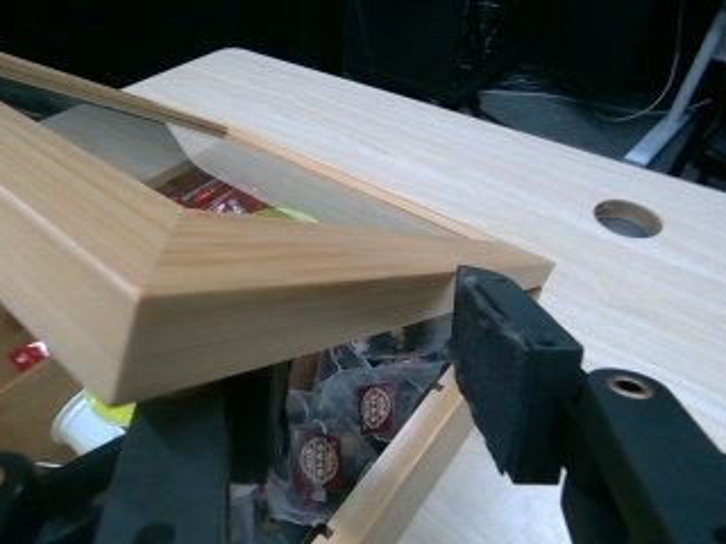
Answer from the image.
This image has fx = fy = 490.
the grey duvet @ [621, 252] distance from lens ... not in frame
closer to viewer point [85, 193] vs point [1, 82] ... point [85, 193]
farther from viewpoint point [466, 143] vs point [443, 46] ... point [443, 46]
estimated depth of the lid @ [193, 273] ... 5.8 centimeters
